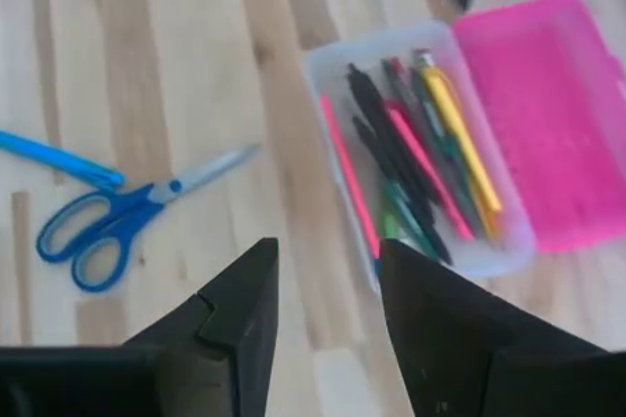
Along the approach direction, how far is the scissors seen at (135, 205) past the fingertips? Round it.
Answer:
The scissors seen at (135, 205) is 24 cm ahead.
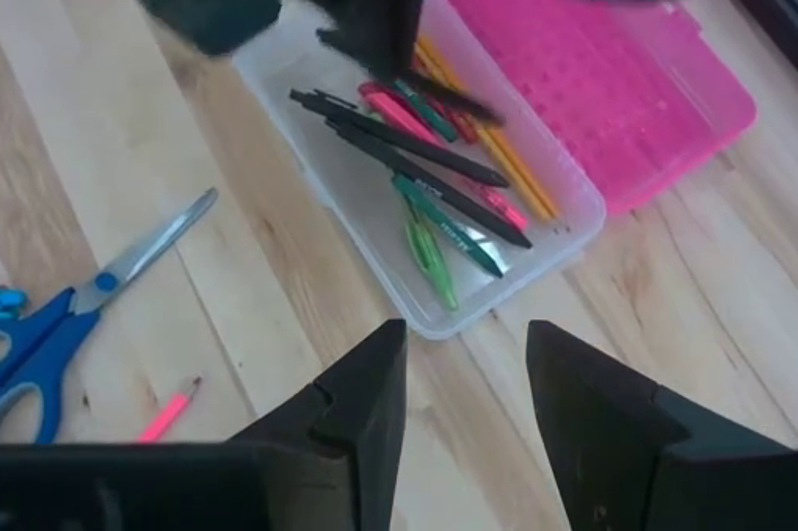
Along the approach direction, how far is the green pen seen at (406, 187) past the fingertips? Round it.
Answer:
The green pen seen at (406, 187) is 20 cm ahead.
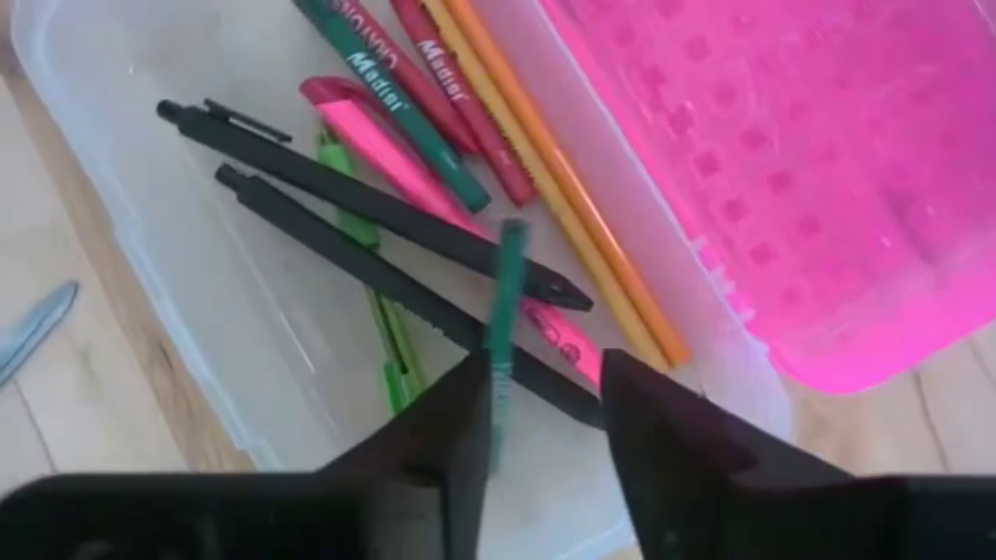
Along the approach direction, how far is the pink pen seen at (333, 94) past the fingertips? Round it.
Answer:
The pink pen seen at (333, 94) is 7 cm ahead.
